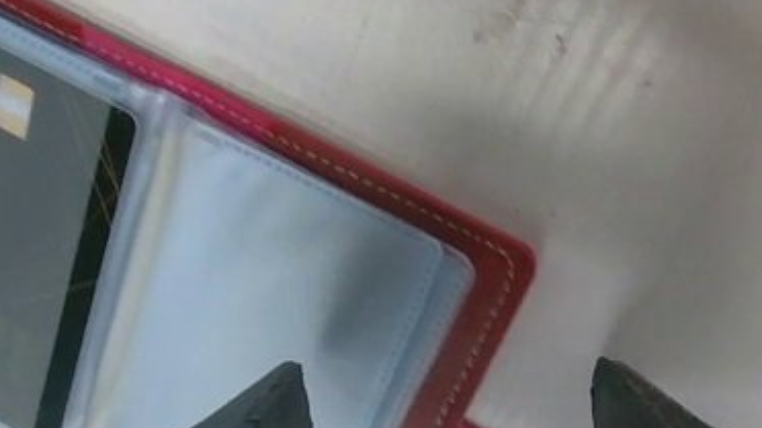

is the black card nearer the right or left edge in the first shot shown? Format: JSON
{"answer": "left"}

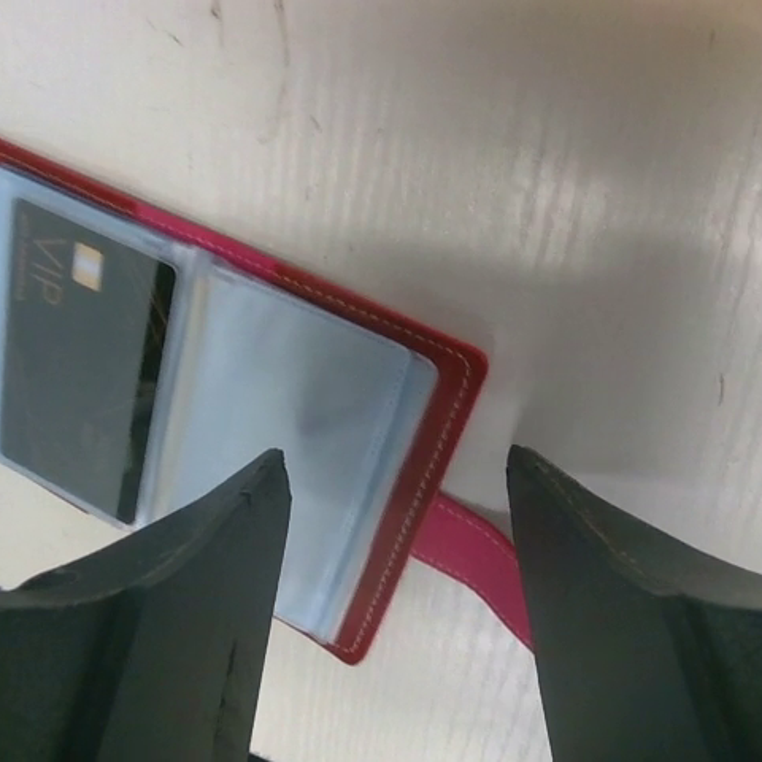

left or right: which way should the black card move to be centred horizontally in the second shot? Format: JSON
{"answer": "right"}

